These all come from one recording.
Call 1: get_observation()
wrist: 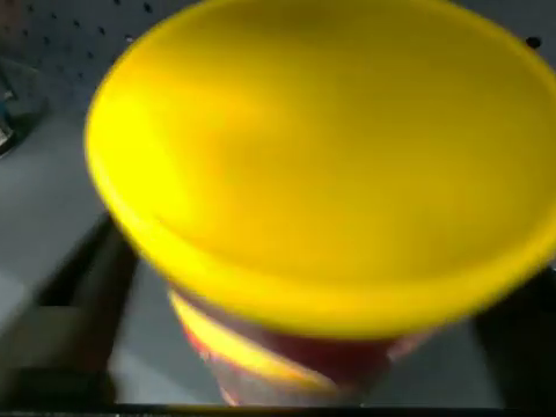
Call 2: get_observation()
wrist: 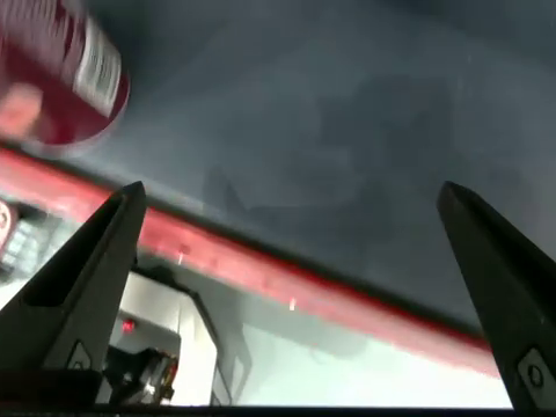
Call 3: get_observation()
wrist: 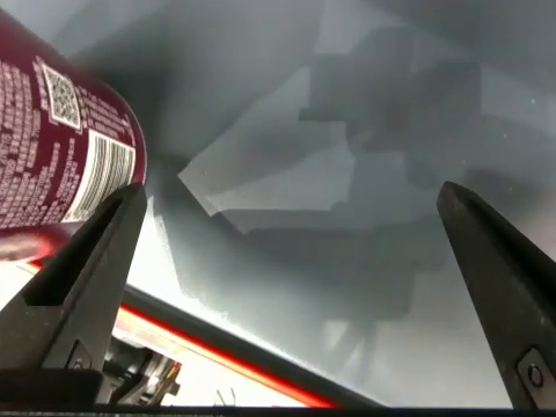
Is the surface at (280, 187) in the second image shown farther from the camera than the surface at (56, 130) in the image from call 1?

no

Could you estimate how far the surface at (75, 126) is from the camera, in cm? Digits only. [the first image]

37.6

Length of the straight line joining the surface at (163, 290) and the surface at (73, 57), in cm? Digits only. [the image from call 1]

22.7

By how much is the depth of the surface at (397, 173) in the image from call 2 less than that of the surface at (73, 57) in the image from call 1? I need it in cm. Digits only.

14.0

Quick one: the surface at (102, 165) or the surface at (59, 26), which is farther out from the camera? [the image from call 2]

surface at (102, 165)

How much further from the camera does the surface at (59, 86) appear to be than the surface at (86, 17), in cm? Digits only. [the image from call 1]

6.6

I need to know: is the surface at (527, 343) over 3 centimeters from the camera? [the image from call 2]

yes

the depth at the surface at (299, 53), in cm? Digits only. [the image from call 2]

19.3

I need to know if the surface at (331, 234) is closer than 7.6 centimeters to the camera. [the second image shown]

no

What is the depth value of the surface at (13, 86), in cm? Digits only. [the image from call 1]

36.7

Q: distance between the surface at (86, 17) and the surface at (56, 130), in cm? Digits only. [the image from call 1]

12.6

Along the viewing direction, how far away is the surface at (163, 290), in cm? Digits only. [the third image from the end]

26.5

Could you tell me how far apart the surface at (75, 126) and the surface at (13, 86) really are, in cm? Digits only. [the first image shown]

7.1

